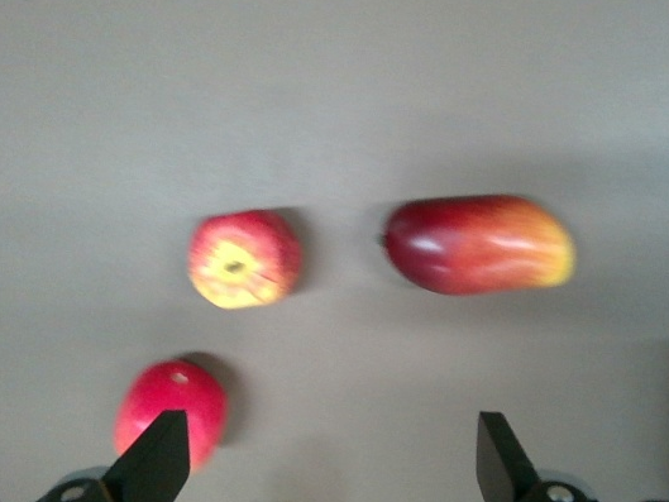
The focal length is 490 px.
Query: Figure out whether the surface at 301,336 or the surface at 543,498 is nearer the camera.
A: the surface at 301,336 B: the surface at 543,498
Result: B
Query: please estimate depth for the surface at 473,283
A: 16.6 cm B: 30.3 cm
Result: B
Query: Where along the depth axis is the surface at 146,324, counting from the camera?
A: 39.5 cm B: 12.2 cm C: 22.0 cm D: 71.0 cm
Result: A
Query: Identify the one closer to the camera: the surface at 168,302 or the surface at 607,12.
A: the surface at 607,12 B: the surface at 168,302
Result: A
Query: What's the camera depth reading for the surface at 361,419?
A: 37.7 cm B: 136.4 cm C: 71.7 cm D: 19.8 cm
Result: A
